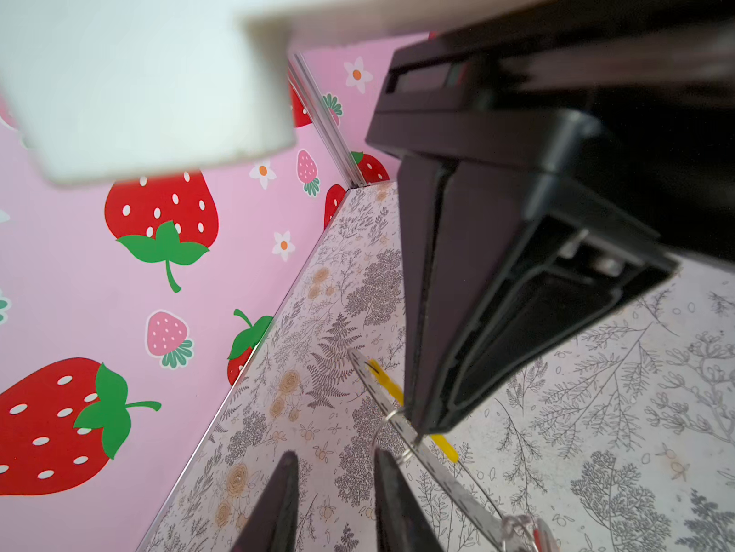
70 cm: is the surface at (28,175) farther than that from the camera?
No.
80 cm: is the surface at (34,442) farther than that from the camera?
No.
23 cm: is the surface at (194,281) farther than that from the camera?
Yes.
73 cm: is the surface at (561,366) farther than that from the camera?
No.
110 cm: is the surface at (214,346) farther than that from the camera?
No.
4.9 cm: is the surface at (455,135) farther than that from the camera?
Yes.
